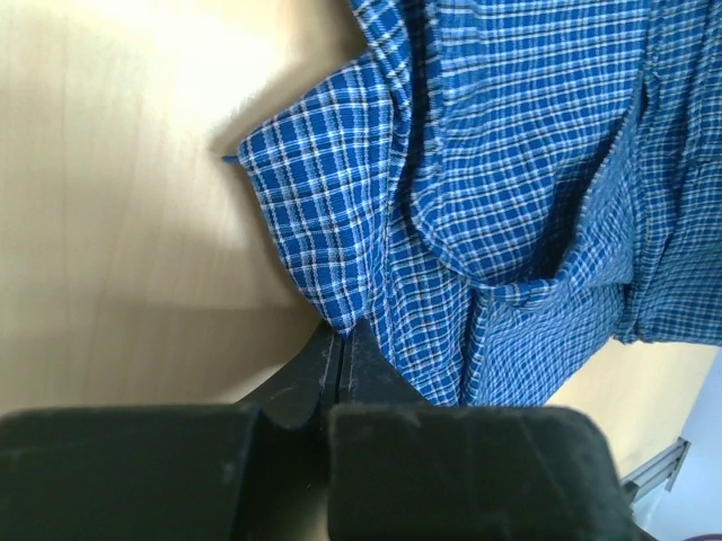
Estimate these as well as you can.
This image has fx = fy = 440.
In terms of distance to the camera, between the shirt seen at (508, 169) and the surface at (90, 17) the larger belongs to the shirt seen at (508, 169).
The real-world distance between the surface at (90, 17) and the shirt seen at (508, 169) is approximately 13.4 cm.
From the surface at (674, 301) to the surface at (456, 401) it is 16.0 cm.
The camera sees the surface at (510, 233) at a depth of 17.0 cm.
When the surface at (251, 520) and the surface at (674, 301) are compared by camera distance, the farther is the surface at (674, 301).
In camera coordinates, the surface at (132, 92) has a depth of 9.6 cm.
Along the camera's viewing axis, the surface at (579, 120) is 17.9 cm out.
